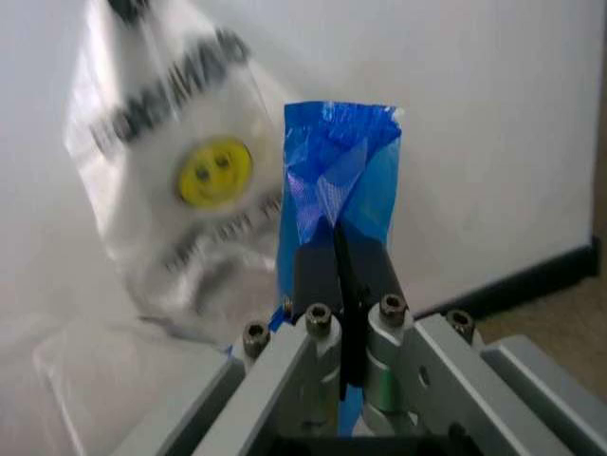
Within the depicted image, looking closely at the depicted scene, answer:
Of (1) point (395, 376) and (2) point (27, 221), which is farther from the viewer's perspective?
(2) point (27, 221)

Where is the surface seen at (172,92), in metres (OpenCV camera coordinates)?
(-0.149, -0.119, 0.353)

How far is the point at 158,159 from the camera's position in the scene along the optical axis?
1.238 feet

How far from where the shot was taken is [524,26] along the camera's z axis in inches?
14.49

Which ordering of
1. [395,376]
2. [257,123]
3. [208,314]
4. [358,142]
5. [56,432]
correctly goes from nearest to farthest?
[395,376], [358,142], [257,123], [208,314], [56,432]

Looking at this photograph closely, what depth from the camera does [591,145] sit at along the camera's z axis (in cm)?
42.6

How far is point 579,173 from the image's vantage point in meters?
0.438

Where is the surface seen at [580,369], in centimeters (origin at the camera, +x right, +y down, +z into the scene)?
(38.5, 14.3, 42.3)

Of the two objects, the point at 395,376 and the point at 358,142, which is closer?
the point at 395,376

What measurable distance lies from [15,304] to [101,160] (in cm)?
29.5

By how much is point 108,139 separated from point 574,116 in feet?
1.958

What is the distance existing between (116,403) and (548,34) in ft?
2.647

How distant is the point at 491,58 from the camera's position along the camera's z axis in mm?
379

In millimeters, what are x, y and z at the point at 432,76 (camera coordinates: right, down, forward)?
(163, -144, 385)

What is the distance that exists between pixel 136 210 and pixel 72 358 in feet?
1.013

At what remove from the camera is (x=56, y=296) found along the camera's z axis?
48.9 cm

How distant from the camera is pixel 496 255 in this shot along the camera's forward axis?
0.480 m

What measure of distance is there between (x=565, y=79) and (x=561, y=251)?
0.204 meters

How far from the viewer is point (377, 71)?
380 millimetres

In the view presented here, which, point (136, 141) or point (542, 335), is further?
point (542, 335)

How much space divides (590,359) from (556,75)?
0.294m

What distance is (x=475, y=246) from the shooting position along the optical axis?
47.4 centimetres

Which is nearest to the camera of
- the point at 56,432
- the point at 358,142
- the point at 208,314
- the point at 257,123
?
the point at 358,142
